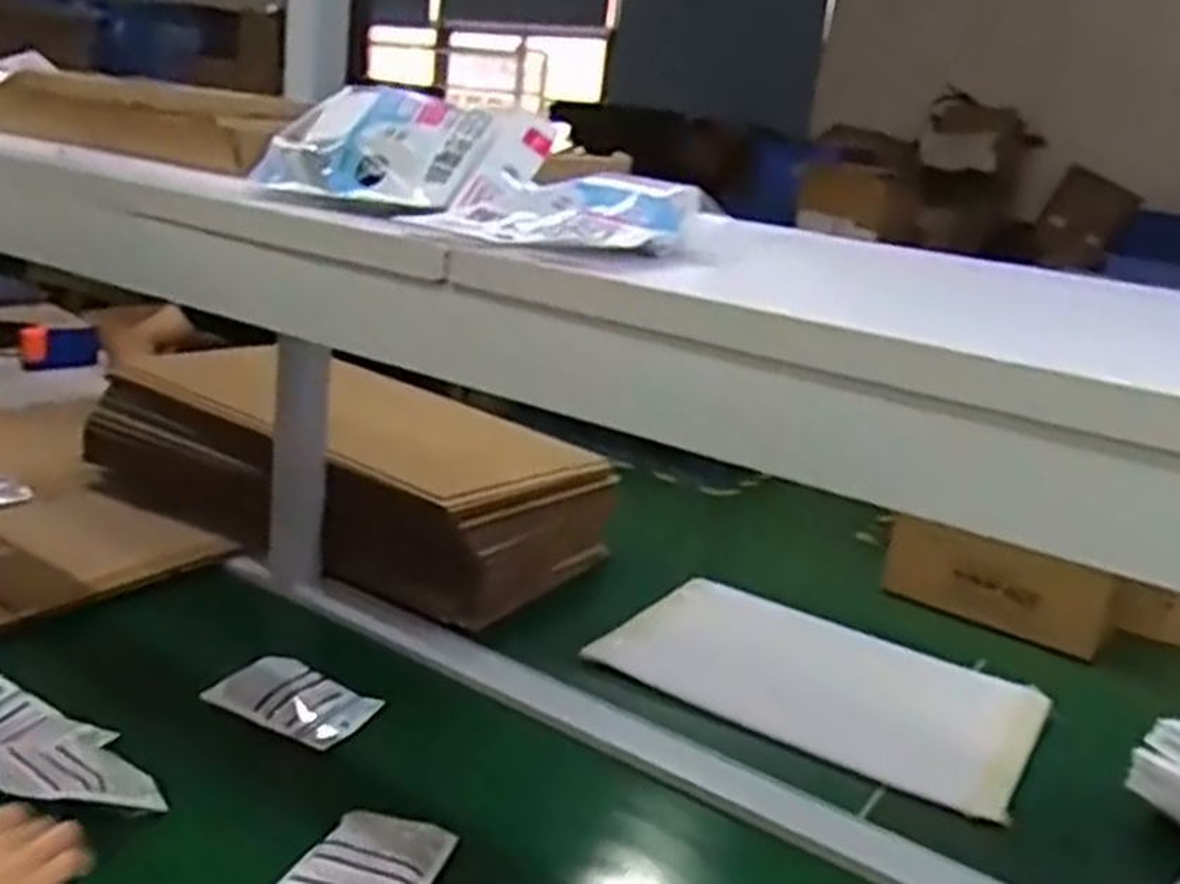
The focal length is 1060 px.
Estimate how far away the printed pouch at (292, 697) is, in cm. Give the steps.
Edges: (200, 695), (384, 705)
Actual size ~ 16.2 cm
Size in pixels = sqrt((384 - 200)**2 + (705 - 695)**2) = 184 px
Distance from the camera = focal length * actual size / size in pixels = 1060 * 16.2 / 184 = 93.3 cm
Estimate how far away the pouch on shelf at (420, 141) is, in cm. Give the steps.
Edges: (279, 131), (534, 176)
Actual size ~ 12.8 cm
Size in pixels = sqrt((534 - 279)**2 + (176 - 131)**2) = 259 px
Distance from the camera = focal length * actual size / size in pixels = 1060 * 12.8 / 259 = 52.4 cm
